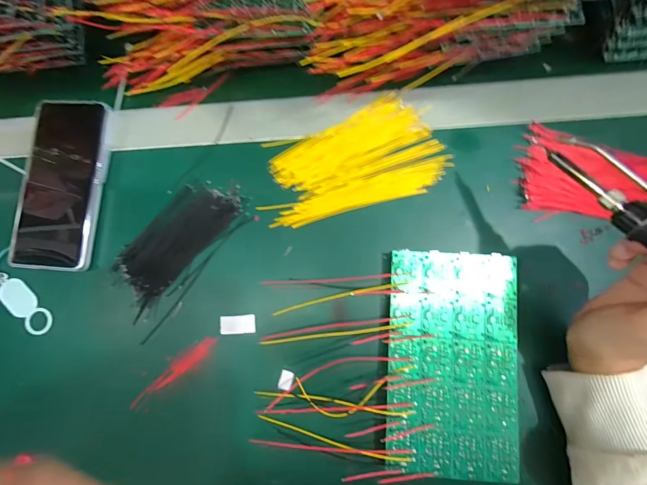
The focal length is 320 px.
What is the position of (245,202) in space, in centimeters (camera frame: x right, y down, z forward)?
(-7.2, -3.7, 29.3)

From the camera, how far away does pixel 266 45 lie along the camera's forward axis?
0.913ft

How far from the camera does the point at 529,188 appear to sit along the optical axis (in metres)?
0.280

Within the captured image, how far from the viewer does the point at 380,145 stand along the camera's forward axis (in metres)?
0.294

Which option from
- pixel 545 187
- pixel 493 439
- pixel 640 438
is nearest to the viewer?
pixel 640 438

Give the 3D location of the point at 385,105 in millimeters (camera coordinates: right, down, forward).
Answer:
(59, -129, 298)

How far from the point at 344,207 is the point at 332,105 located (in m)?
0.099

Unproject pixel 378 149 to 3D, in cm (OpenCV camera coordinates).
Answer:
(5.1, -8.7, 29.4)

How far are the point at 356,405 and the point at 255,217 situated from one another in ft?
0.605

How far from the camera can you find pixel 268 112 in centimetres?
30.2

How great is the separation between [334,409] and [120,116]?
1.074 feet

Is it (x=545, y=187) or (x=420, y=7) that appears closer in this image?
(x=420, y=7)

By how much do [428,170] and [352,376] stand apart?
19.6cm

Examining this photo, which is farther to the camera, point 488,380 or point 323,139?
point 323,139

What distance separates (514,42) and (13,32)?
41.5cm

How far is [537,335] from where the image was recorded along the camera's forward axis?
273mm

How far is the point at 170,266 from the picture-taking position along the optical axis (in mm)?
288

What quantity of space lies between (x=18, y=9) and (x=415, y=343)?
0.396m

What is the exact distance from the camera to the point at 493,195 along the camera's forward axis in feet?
0.940

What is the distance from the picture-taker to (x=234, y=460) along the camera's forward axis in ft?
0.879

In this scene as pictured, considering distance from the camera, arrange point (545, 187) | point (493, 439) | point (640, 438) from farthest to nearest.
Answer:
point (545, 187)
point (493, 439)
point (640, 438)

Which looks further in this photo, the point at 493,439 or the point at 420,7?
the point at 493,439

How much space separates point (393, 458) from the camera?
9.78 inches
